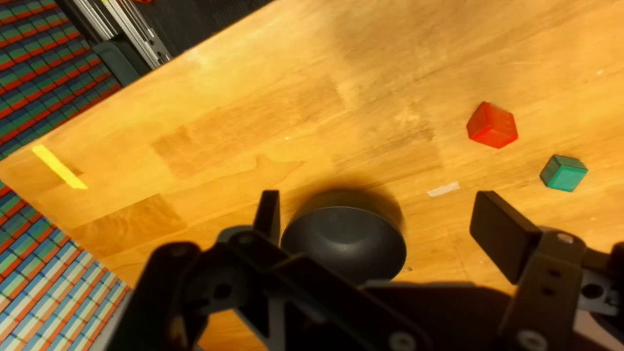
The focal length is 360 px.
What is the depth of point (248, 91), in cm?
43.2
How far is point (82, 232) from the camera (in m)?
0.623
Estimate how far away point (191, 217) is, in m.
0.572
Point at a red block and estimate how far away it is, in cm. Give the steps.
Position in the image: (492, 125)
Opposite edges: (486, 145), (502, 108)
Size in pixels = sqrt((502 - 486)^2 + (145 - 108)^2) = 40 px
Actual size ≈ 4.5 cm
Distance = focal length * actual size / size in pixels = 360 * 4.5 / 40 = 40.5 cm
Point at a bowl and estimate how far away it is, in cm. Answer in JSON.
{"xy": [344, 241], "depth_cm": 55.4}
